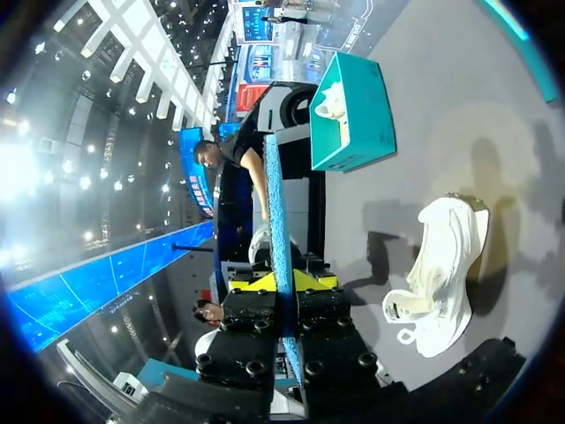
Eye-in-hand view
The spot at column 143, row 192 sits 4.3 m from the camera.
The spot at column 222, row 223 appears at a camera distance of 2.7 m.
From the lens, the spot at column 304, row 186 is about 2.7 m away.
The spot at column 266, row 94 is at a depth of 2.6 m.
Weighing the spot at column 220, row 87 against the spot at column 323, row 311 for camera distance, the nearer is the spot at column 323, row 311.
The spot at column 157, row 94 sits 4.1 m from the camera.
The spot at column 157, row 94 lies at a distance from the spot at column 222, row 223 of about 5.0 m.
